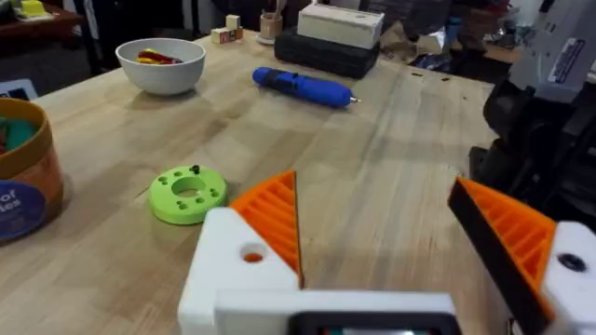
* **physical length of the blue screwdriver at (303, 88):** 21.7 cm.
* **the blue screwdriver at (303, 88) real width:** 4.6 cm.
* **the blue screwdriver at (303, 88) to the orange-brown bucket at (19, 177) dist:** 46.2 cm.
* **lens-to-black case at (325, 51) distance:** 78.1 cm.
